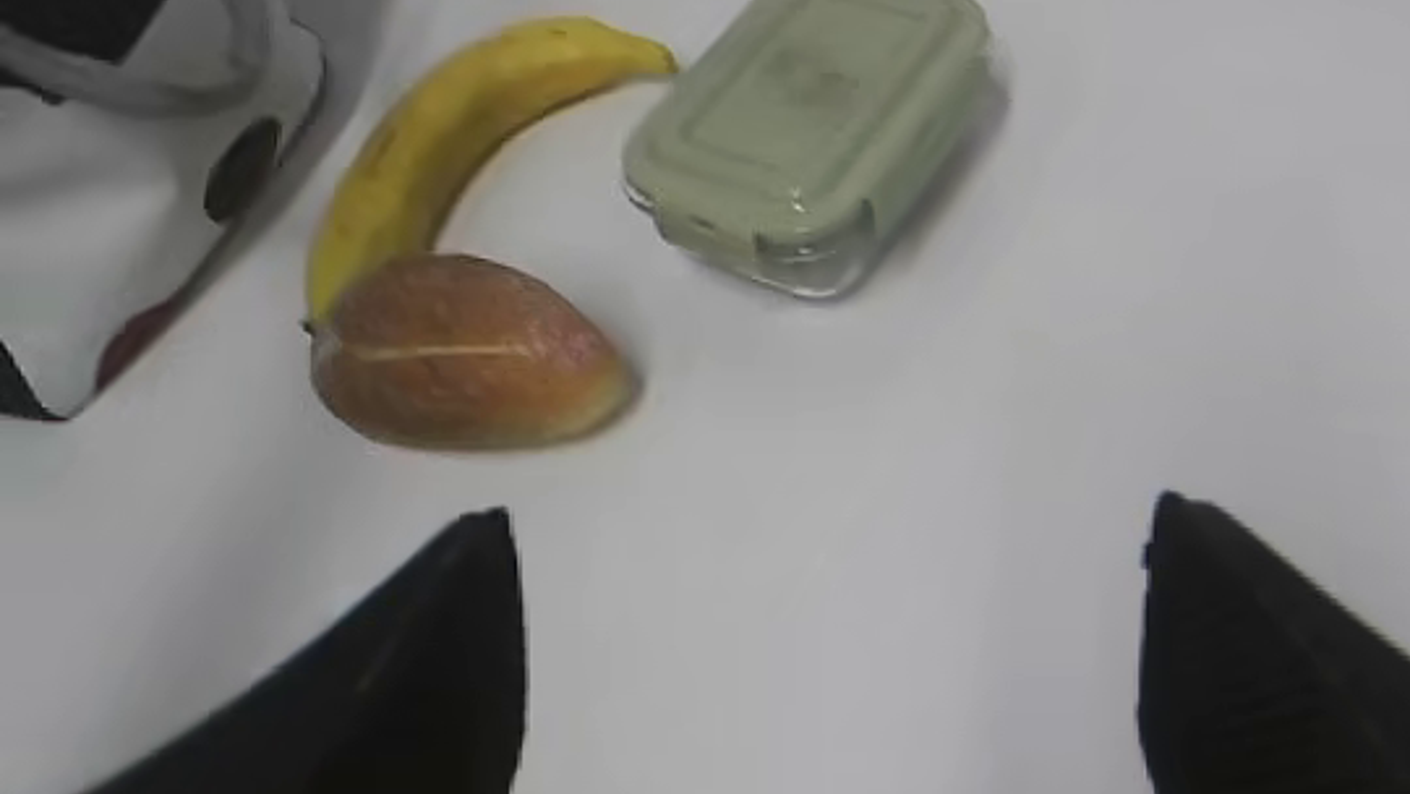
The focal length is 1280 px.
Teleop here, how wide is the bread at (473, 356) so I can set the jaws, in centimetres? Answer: Something like 6.7 centimetres.
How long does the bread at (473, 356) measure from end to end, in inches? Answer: About 4.2 inches.
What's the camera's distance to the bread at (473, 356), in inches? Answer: I'd say 16.7 inches.
